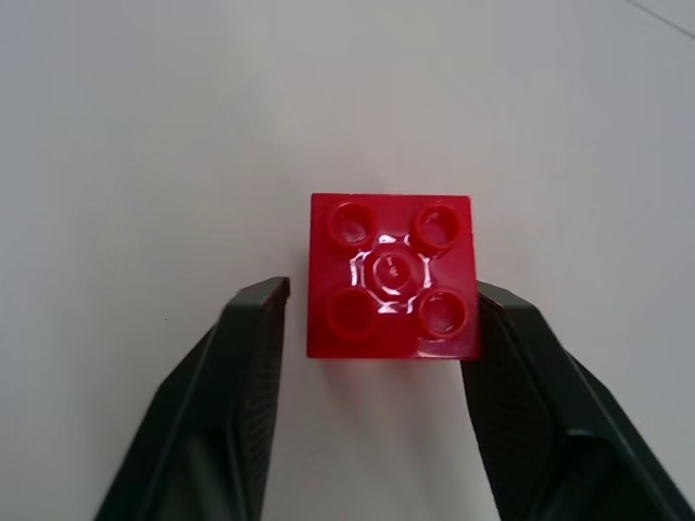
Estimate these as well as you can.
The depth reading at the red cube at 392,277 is eighty-two millimetres.
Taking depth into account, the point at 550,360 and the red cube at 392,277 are thirty millimetres apart.
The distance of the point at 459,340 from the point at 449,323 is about four millimetres.
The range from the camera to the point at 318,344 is seventy-nine millimetres.
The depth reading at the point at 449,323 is eighty-one millimetres.
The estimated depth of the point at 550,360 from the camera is sixty-four millimetres.
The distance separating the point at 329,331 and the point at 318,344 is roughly three millimetres.
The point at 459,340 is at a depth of eighty millimetres.
